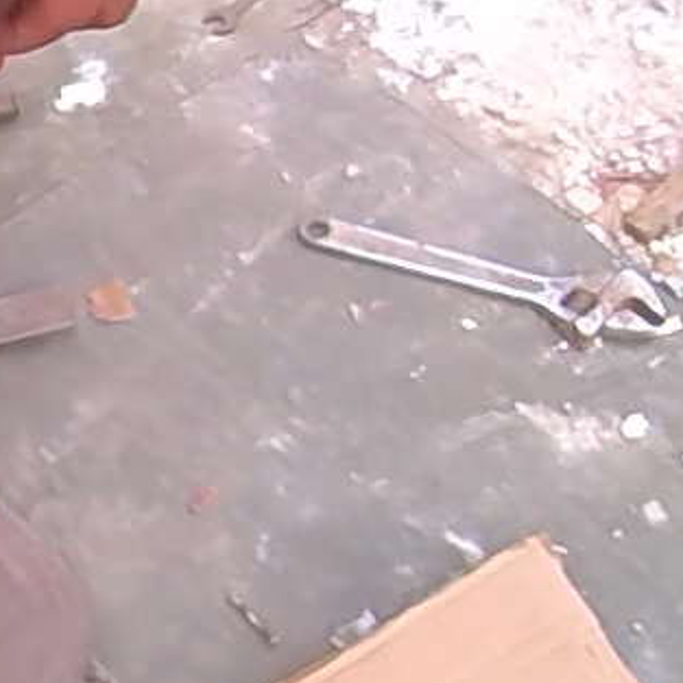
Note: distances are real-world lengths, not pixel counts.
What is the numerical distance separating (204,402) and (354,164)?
24.4 centimetres

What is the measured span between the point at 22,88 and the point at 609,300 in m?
0.511

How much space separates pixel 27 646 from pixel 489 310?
1.359 feet

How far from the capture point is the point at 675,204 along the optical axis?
3.393ft

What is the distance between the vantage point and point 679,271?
39.96 inches

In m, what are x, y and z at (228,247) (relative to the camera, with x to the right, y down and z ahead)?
(-0.089, -0.074, 1.004)

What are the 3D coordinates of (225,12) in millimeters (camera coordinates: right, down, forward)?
(-104, -297, 1145)

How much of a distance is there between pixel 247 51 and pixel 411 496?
453 mm

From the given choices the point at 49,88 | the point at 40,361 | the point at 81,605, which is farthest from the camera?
the point at 49,88

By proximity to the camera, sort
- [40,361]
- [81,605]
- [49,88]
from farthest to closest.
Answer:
1. [49,88]
2. [40,361]
3. [81,605]

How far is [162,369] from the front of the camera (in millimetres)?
937

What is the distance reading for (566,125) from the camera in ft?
3.585

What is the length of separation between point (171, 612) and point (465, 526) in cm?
20.6

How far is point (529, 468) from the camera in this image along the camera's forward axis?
90.1cm

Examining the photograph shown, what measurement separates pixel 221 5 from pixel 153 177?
0.204m

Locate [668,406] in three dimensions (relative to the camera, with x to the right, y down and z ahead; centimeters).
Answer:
(23.6, 4.7, 92.5)

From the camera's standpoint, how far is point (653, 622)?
84.0 cm

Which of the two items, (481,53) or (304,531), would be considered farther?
(481,53)

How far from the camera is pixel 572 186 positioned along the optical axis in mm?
1063

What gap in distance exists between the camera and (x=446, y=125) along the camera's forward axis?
1098 mm

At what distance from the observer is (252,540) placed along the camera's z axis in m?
0.874

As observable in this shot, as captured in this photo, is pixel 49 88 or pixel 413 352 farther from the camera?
pixel 49 88

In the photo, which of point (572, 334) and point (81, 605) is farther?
point (572, 334)
